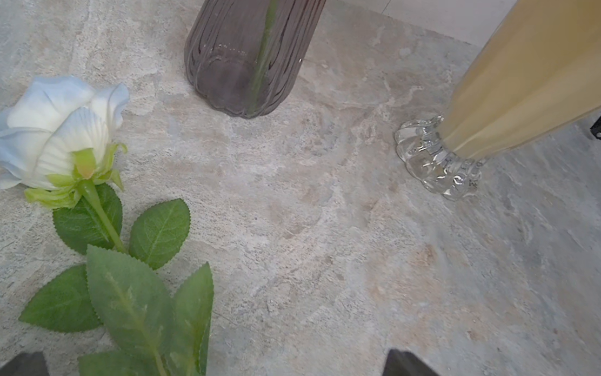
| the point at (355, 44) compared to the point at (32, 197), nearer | The point at (32, 197). |
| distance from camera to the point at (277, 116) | 33.9 centimetres. |
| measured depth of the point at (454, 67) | 56.5 centimetres. |
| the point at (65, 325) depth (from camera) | 17.3 centimetres. |
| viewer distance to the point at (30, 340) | 16.3 centimetres. |
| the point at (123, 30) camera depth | 30.2 centimetres. |
